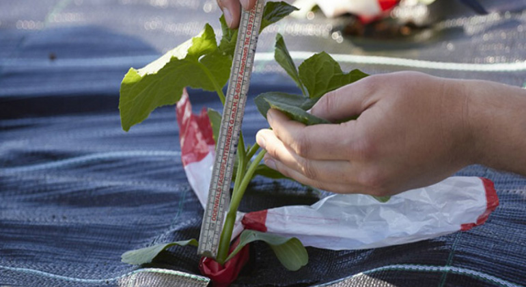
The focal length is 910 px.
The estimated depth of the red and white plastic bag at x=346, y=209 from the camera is 74.6 cm.
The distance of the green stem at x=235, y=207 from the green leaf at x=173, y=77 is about 11.3 cm.
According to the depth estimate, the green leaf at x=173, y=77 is 71.6 cm from the camera.
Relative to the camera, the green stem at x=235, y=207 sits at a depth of 71.3 cm.
